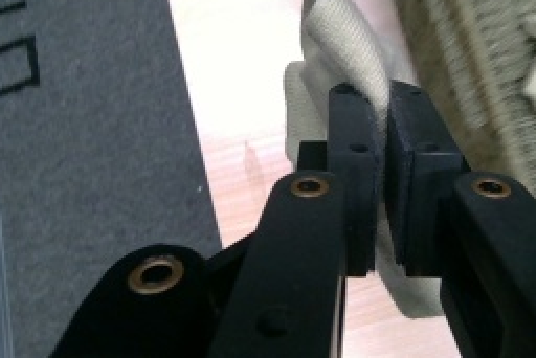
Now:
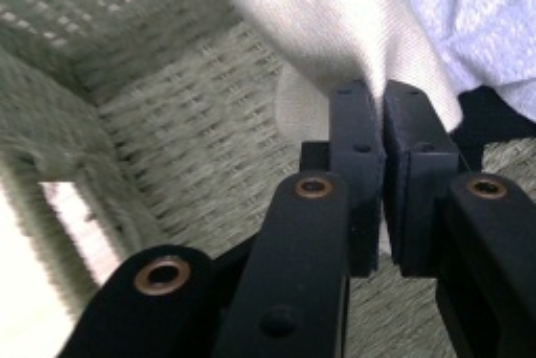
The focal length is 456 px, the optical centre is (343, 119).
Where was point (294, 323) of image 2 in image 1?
on the gripper
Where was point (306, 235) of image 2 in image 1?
on the gripper
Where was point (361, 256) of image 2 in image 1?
on the gripper
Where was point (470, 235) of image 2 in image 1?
on the gripper
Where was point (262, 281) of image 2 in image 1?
on the gripper
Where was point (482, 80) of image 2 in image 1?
out of view
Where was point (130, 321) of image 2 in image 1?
on the gripper
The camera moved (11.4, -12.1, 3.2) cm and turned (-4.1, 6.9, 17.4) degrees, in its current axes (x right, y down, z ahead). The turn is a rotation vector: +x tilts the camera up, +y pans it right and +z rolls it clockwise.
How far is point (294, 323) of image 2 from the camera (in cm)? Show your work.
In image 1: it moves with the camera, so can't triangulate
Estimated depth ≈ 5.1 cm
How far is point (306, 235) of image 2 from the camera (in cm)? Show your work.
In image 1: it moves with the camera, so can't triangulate
Estimated depth ≈ 6.5 cm
